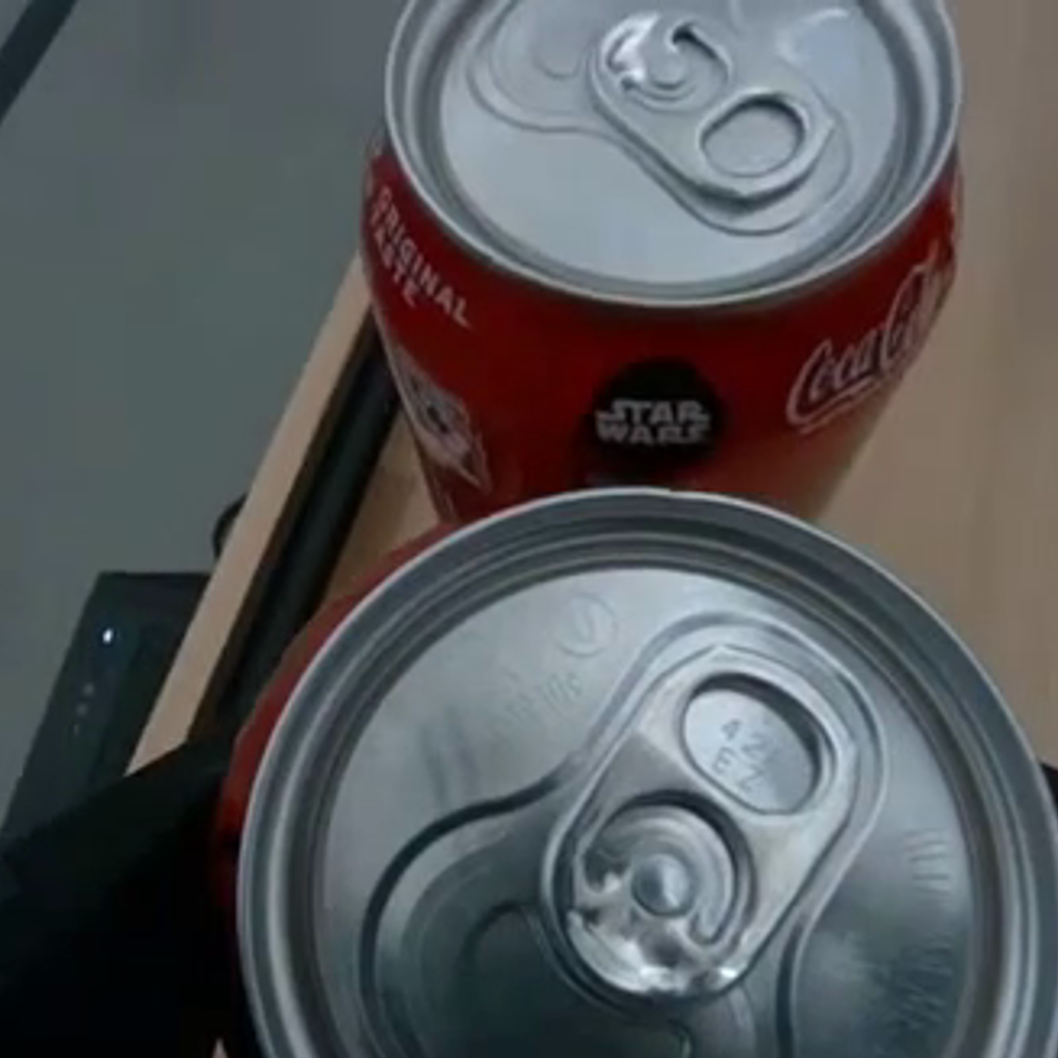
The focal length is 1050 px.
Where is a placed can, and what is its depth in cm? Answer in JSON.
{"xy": [658, 228], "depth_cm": 9.4}
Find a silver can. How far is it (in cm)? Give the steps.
Position in the image: (658, 888)
Edges: (247, 828), (1056, 828)
Apparent size = 1056 - 247 = 809 px
Actual size ≈ 5.1 cm
Distance from the camera = focal length × actual size / apparent size = 1050 × 5.1 / 809 = 6.6 cm
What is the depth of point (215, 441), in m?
1.295
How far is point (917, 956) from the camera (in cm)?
6.4
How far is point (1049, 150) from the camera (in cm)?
23.6
